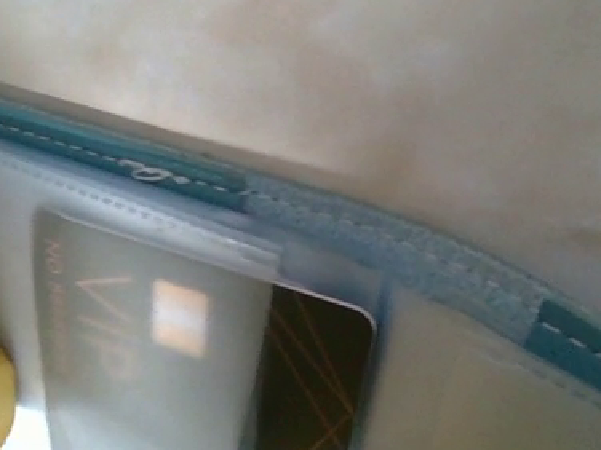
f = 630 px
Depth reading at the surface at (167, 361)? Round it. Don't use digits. Ten centimetres
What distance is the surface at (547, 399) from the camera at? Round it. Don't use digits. Eight centimetres
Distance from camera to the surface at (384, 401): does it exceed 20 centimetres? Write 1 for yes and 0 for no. 0
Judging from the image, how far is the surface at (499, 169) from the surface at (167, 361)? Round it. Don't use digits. Six centimetres
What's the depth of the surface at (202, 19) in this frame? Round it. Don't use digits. Eight centimetres
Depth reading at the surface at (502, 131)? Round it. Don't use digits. Seven centimetres
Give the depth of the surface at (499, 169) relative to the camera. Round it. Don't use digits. Eight centimetres
